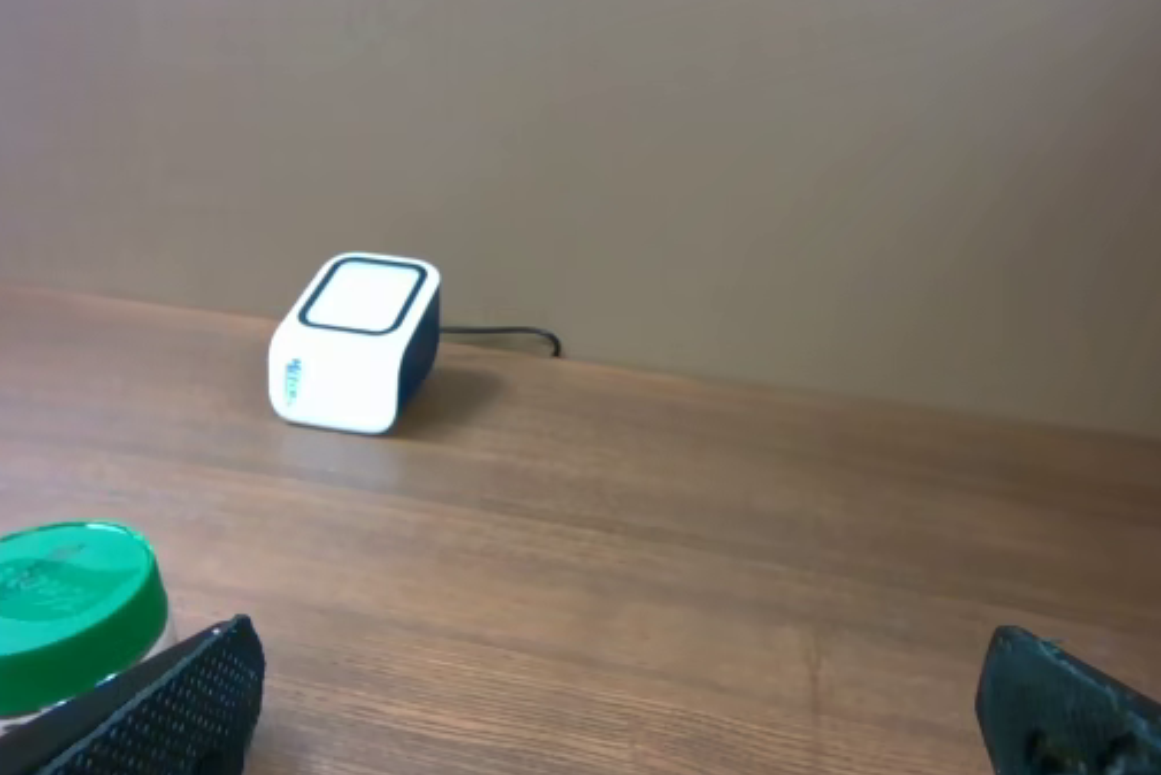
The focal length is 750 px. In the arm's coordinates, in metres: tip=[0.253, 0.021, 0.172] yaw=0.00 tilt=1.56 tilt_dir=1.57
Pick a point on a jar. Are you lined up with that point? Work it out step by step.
Jar: at (31, 615)
Going straight down, the gripper lands: below the image
Offset right in the image ≈ -0.169 m
Offset up in the image ≈ 0.099 m
Image right, in the arm's axes = (cos(yaw), sin(yaw)) = (cos(0.00), sin(0.00)) = (1.000, 0.000)
Image up, in the arm's axes = (-sin(yaw), cos(yaw)) = (0.000, 1.000)
Move = offset right × image right + offset up × image up = -0.169 × (1.000, 0.000) + 0.099 × (0.000, 1.000) = (-0.169, 0.099) m
Target = tip + move = (0.253, 0.021) + (-0.169, 0.099) = (0.084, 0.120) m
Length of the move = √((-0.169)² + 0.099²) = 0.196 m
Lined up (within 0.02 m)? 0.196 ≥ 0.02, so no
